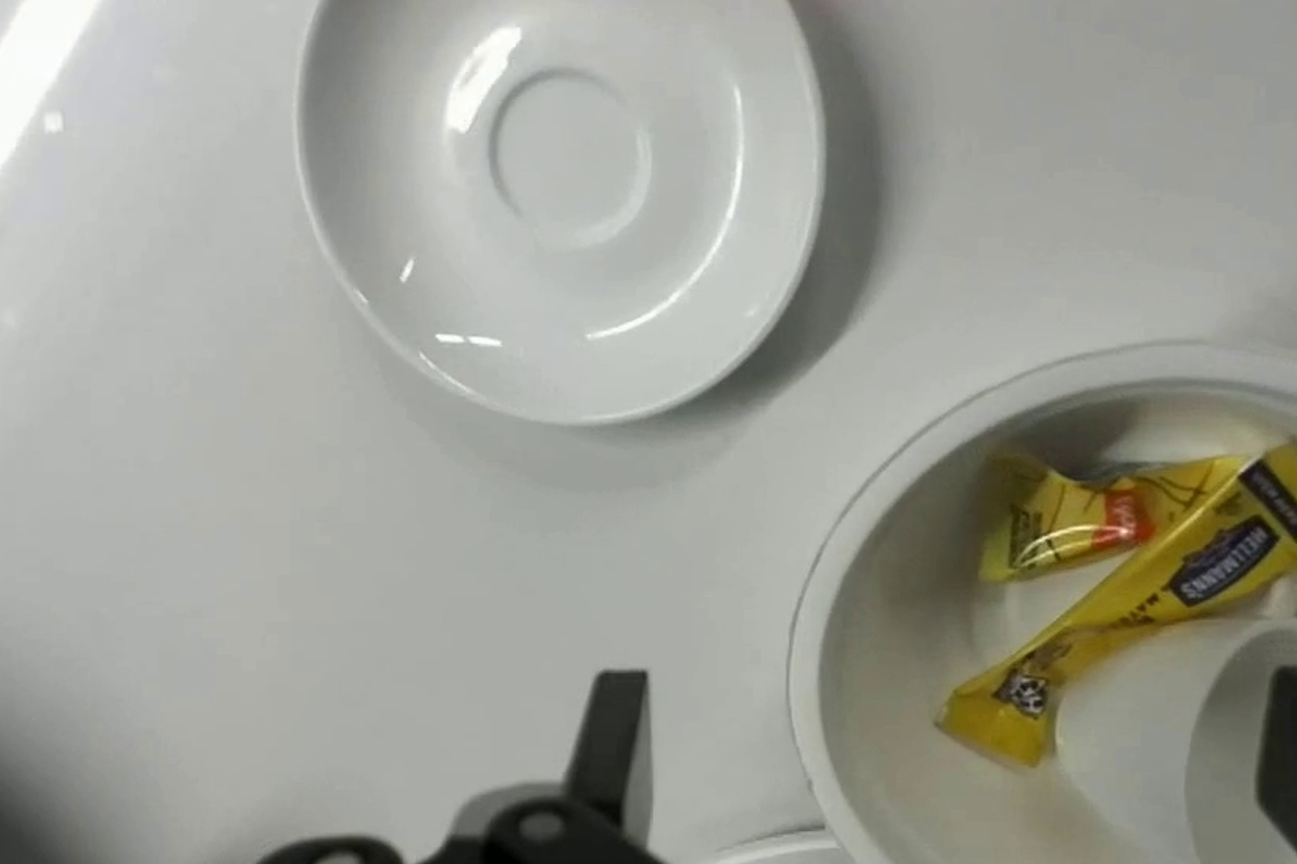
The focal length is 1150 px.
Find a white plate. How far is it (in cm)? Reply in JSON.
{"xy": [563, 142], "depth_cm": 26.5}
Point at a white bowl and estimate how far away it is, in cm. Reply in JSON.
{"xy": [980, 842], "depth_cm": 29.1}
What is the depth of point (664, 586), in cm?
31.1
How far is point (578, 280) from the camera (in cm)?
27.5
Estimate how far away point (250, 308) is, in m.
0.296
